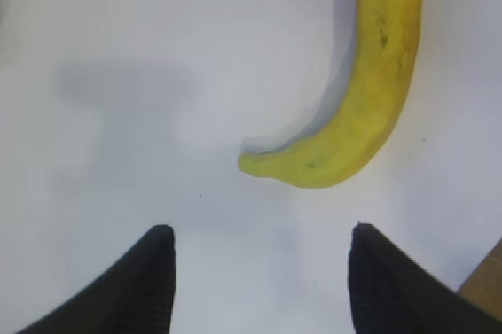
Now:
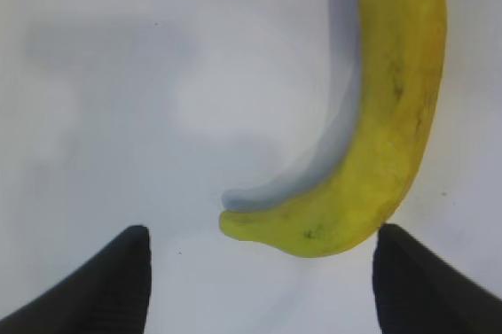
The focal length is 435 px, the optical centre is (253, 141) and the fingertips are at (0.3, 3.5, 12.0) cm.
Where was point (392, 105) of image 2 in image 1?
[379, 51]
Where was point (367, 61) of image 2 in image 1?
[360, 19]
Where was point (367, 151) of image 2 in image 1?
[359, 92]
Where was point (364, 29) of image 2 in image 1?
out of view
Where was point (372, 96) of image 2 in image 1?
[364, 46]
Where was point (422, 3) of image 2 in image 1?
out of view
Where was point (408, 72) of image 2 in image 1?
[391, 23]
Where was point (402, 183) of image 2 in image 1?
[387, 116]
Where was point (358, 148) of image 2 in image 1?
[352, 91]
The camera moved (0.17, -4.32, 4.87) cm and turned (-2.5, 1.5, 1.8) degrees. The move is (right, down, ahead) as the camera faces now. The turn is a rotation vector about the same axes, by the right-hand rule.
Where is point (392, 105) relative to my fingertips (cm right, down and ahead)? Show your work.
Same point in image 1: (379, 51)
Lens distortion: small
With the camera's turn undone = (379, 51) rotated by (2.5, -1.5, -1.8) degrees = (365, 28)
Shift in y = 28 − 105 = -77 px
Pixels from centre = 28 − 141 = -113 px
Depth = (focal length × move down − pixels from centre × move ahead) / shift = (435 × (-4.32) − (-113) × 4.87) / (-77) = (-1879.2 − (-550.31)) / (-77) = -1328.89 / (-77) = 17.3 cm
Right of the camera = (x − centre x) × depth / focal length = (392 − 253) × 17.3 / 435 = 5.5 cm
Down from the camera = (y − centre y) × depth / focal length = (105 − 141) × 17.3 / 435 = -1.4 cm
Offset = (right, down, depth) − fingertips = (5.5, -1.4, 17.3) − (0.3, 3.5, 12.0) = (5.2, -4.9, 5.3) cm
Would the fingertips close on that exact spot? no
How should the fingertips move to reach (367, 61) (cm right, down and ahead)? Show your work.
Same point in image 1: (360, 19)
Lens distortion: small
With the camera's turn undone = (360, 19) rotated by (2.5, -1.5, -1.8) degrees = (345, -4)
Shift in y = -4 − 61 = -65 px
Pixels from centre = -4 − 141 = -145 px
Depth = (focal length × move down − pixels from centre × move ahead) / shift = (435 × (-4.32) − (-145) × 4.87) / (-65) = (-1879.2 − (-706.15)) / (-65) = -1173.05 / (-65) = 18.0 cm
Right of the camera = (x − centre x) × depth / focal length = (367 − 253) × 18.0 / 435 = 4.7 cm
Down from the camera = (y − centre y) × depth / focal length = (61 − 141) × 18.0 / 435 = -3.3 cm
Offset = (right, down, depth) − fingertips = (4.7, -3.3, 18.0) − (0.3, 3.5, 12.0) = (4.4, -6.8, 6.0) cm
Would the fingertips close on that exact spot? no
